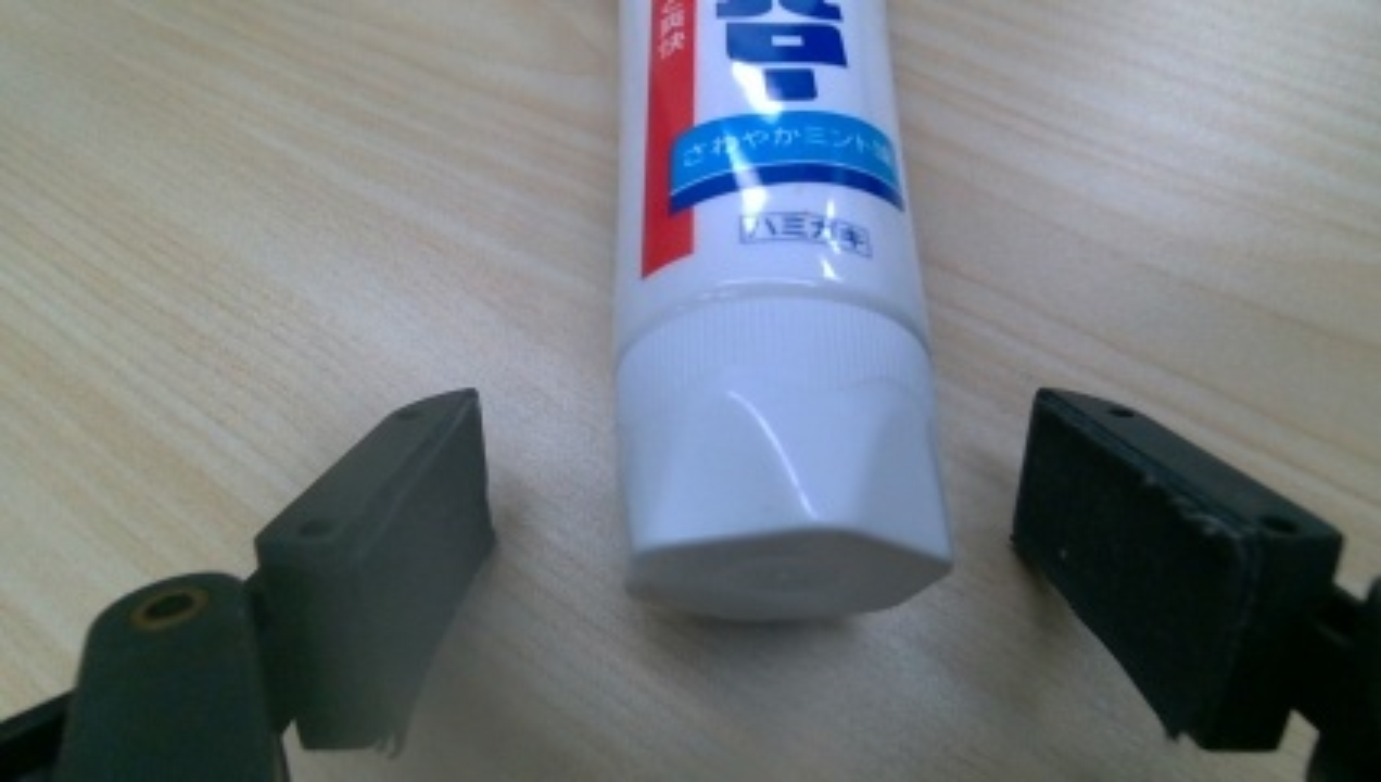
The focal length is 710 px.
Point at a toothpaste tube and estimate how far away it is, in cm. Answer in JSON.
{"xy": [776, 327], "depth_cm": 8.1}
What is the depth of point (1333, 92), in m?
0.142
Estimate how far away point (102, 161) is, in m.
0.139
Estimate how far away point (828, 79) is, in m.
0.099
